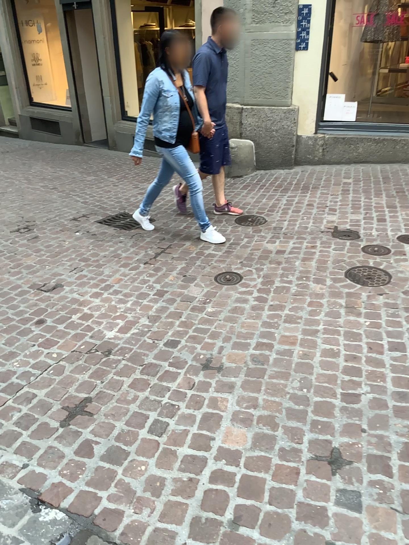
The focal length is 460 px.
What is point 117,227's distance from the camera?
4.27m

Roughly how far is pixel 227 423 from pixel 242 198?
3.17 m

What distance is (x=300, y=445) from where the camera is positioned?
181 cm

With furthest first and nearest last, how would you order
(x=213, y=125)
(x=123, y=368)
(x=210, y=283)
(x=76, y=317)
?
(x=213, y=125) → (x=210, y=283) → (x=76, y=317) → (x=123, y=368)

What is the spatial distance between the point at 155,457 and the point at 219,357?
693mm

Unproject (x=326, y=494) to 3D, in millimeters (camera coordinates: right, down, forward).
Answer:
(431, 801, 1604)

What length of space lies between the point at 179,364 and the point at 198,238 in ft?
5.69

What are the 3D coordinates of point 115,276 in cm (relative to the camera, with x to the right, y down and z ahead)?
(-64, 7, 330)

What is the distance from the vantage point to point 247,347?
243 cm

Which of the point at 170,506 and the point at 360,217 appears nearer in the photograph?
the point at 170,506

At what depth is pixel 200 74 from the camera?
12.5ft

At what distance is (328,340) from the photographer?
2424 millimetres

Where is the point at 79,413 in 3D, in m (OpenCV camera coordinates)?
(-0.56, 0.65, 2.04)

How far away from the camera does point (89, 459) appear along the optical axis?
1800 millimetres

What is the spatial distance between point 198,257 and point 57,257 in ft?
3.78

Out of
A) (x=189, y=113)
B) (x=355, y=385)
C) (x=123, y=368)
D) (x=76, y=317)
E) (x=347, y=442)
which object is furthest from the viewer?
(x=189, y=113)

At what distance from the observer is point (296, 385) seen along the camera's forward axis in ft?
6.97

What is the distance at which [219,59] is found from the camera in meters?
3.85

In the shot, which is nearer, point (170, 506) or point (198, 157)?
point (170, 506)

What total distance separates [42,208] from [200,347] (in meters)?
3.17

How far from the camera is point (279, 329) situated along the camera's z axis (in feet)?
8.36

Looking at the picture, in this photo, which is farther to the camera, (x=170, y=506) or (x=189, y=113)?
(x=189, y=113)

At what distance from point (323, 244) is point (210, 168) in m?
1.28
